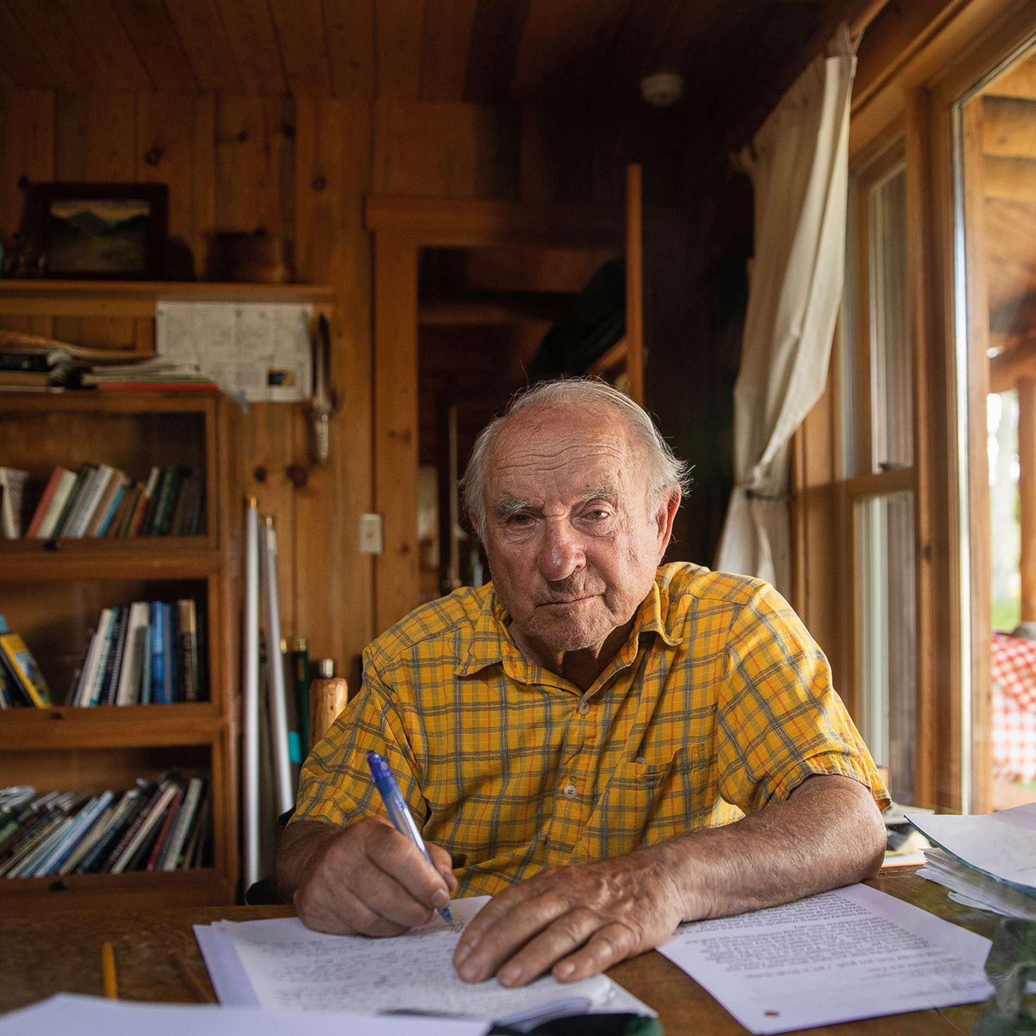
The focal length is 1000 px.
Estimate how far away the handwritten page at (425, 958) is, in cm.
69.4
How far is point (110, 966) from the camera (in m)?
0.69
